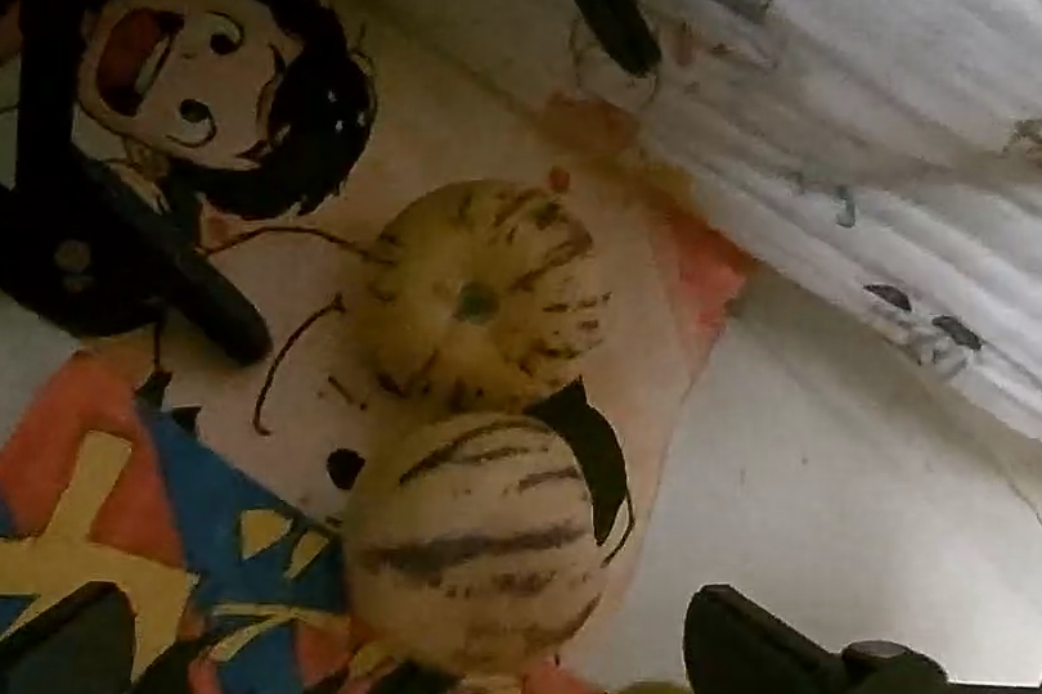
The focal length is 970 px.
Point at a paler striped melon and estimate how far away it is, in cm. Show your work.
Pixel: (474, 563)
Endpoints: (449, 419), (492, 673)
Apparent size = √((492 - 449)² + (673 - 419)²) = 258 px
Actual size ≈ 4.7 cm
Depth = focal length × actual size / apparent size = 970 × 4.7 / 258 = 17.7 cm
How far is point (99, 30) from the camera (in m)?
0.223
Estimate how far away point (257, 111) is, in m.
0.234
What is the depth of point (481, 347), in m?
0.192
